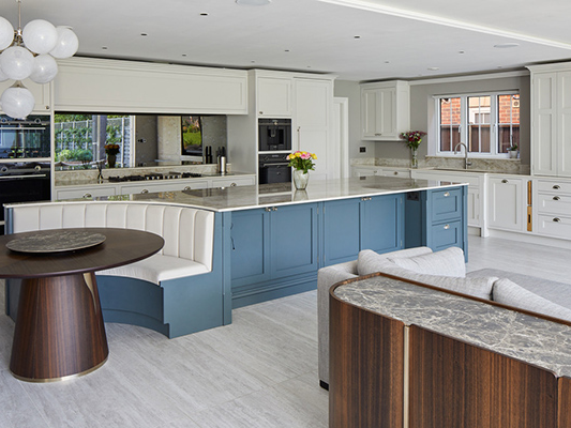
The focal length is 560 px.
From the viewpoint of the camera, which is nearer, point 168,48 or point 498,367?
point 498,367

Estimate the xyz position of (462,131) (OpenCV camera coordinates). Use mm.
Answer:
(2641, -1241, 8477)

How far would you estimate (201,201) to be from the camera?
436 centimetres

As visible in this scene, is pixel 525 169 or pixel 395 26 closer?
pixel 395 26

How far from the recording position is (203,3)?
12.5ft

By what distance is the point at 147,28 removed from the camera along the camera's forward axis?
4611 mm

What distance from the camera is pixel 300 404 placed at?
2818mm

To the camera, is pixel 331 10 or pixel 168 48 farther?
pixel 168 48

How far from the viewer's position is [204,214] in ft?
12.8

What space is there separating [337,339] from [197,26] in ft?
10.6

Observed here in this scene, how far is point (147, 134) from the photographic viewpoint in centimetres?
707

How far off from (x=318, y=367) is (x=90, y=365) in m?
1.32

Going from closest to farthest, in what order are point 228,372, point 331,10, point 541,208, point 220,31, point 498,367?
point 498,367
point 228,372
point 331,10
point 220,31
point 541,208

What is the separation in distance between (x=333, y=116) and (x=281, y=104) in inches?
46.5

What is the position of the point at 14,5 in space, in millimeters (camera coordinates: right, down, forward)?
(-1856, -1427, 3821)

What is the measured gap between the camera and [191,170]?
7.48 metres

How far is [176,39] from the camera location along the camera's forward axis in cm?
511

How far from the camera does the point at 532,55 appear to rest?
6.28m

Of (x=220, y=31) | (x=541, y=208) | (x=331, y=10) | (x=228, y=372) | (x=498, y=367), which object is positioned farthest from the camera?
(x=541, y=208)

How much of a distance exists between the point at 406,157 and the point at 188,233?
19.3 ft

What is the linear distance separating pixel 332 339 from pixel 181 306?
1.77 metres

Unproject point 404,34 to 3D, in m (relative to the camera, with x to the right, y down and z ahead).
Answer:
(1.05, -1.59, 5.01)

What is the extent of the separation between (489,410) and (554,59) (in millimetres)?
6001
